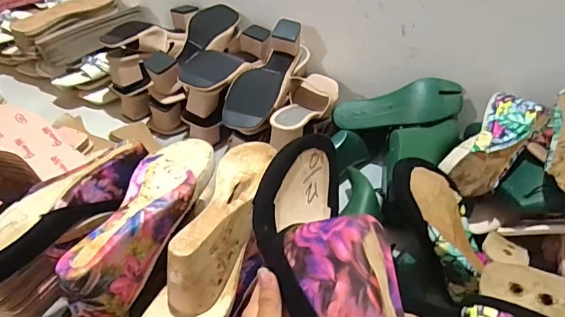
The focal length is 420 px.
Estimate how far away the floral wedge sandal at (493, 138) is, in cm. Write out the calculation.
Edges: (534, 101), (461, 194)
True size ≈ 17.8 cm
Apparent size = √((534 - 461)² + (194 - 101)²) = 118 px
Depth = focal length × true size / apparent size = 420 × 17.8 / 118 = 63.4 cm
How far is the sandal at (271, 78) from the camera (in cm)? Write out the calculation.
Edges: (301, 24), (225, 126)
True size ≈ 23.3 cm
Apparent size = √((301 - 225)² + (126 - 24)²) = 127 px
Depth = focal length × true size / apparent size = 420 × 23.3 / 127 = 77.1 cm
